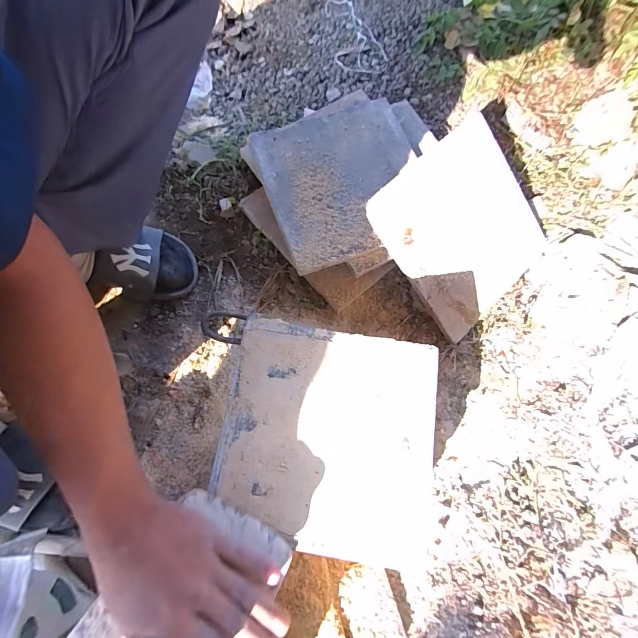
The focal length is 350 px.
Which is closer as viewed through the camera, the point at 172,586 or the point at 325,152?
the point at 172,586

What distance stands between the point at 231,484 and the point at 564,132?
2.565ft

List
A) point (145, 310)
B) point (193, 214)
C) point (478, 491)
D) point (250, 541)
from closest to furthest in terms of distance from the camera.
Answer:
point (250, 541)
point (478, 491)
point (145, 310)
point (193, 214)

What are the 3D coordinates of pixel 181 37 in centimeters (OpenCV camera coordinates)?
(-13.1, -26.9, 32.5)

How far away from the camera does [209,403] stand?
50.7cm

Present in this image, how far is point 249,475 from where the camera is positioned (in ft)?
1.191

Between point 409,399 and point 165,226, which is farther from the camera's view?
point 165,226

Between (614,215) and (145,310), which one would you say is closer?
(145,310)

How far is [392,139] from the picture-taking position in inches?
22.10

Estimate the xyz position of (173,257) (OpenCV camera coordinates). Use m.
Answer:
(-0.232, -0.099, 0.545)

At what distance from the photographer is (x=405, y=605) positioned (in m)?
0.444

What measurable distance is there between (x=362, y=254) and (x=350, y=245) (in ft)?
0.075

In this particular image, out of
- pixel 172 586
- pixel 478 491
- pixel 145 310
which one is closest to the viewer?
pixel 172 586

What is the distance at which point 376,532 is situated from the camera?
350 millimetres

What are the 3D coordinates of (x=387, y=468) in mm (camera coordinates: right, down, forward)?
(71, 156, 364)

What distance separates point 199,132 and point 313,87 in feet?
0.766

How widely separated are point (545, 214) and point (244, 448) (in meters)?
0.614

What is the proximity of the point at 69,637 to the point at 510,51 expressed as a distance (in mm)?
1030

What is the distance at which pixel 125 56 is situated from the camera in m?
0.302

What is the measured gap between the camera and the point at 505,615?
0.444m

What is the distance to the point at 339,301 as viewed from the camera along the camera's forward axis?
1.750 ft

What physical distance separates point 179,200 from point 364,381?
0.448m

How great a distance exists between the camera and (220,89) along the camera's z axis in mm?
675
